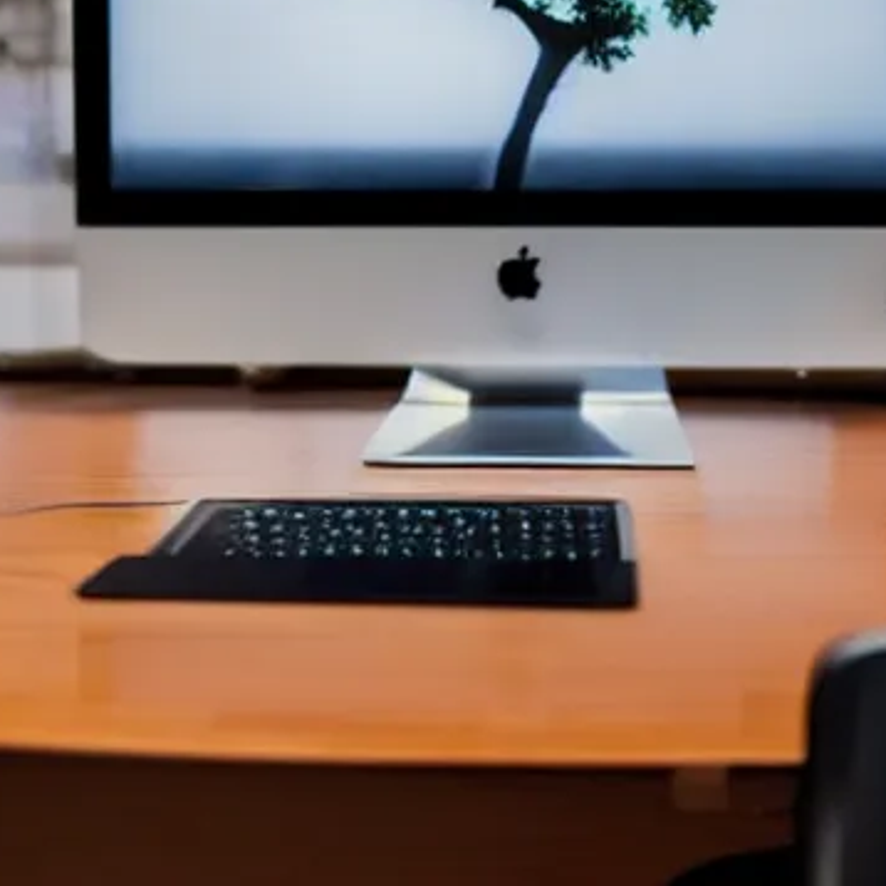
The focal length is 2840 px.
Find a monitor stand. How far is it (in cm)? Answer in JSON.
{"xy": [533, 421], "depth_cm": 201.9}
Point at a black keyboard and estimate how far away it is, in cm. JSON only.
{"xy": [387, 555], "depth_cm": 165.8}
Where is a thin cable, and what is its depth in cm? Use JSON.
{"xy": [87, 506], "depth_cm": 180.4}
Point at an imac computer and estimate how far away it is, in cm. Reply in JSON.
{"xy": [525, 30], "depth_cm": 196.6}
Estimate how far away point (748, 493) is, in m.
1.824
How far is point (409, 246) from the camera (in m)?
1.967
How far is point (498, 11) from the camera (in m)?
1.967
